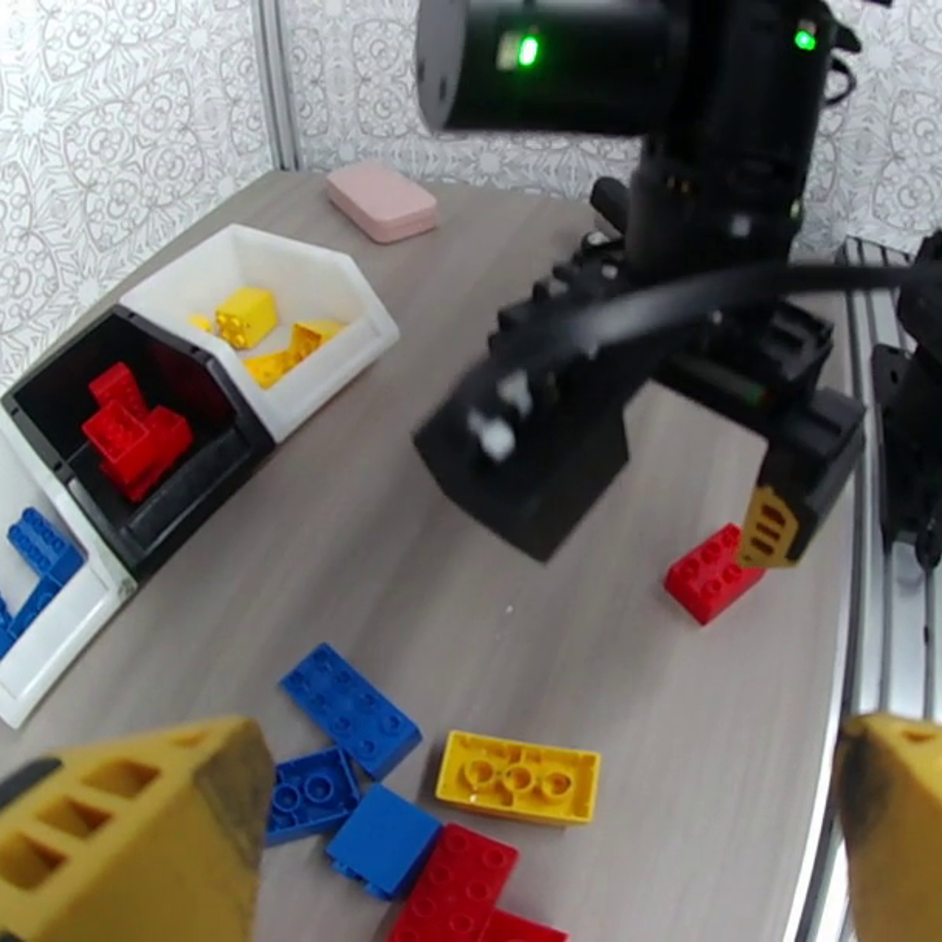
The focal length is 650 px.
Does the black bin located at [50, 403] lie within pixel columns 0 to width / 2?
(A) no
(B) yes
B
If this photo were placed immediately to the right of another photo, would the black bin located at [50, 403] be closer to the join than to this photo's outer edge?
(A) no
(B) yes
B
